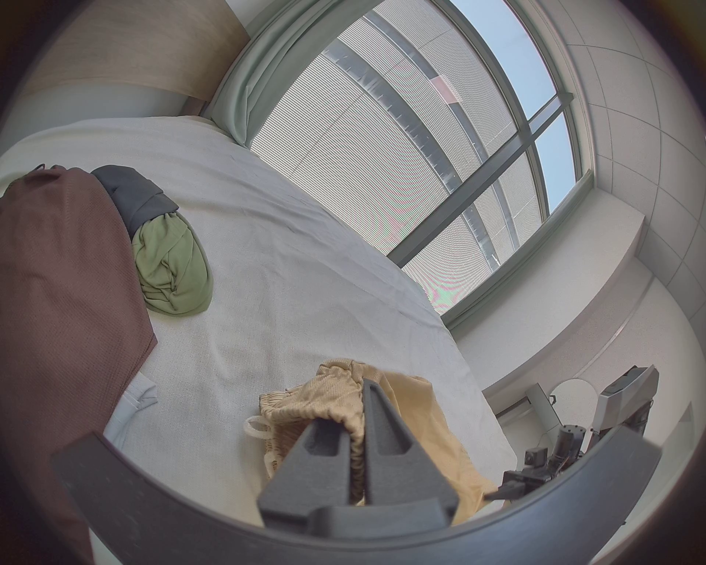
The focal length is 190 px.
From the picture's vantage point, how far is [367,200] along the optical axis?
122.5 centimetres

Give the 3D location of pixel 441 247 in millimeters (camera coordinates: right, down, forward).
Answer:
(734, -295, 1463)

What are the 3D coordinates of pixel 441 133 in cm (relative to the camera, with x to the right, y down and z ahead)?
(59.8, -100.6, 100.1)

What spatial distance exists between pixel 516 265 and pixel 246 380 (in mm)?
2280

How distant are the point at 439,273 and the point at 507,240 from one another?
32.32 inches

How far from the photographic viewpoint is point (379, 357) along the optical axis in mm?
405

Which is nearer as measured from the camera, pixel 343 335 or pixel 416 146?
pixel 343 335

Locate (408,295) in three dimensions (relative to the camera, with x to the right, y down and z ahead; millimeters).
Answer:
(310, 71, 1024)

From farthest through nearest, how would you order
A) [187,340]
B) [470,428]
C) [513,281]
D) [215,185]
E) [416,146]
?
1. [513,281]
2. [416,146]
3. [470,428]
4. [215,185]
5. [187,340]

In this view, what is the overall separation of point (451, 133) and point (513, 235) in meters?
1.188

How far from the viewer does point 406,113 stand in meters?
0.898

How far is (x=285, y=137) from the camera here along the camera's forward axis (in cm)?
86.0

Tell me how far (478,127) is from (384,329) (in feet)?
5.203

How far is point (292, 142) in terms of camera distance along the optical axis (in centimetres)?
88.8

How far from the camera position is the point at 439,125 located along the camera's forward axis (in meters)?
0.966

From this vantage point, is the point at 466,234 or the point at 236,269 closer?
the point at 236,269

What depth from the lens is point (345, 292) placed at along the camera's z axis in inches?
19.88

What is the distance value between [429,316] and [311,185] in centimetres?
106.8

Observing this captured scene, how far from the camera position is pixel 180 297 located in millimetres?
165

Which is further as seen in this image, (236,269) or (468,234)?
(468,234)

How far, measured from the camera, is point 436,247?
1.459 m

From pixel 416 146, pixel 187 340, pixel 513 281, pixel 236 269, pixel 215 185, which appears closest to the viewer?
pixel 187 340

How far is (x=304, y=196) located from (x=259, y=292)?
2.537 feet
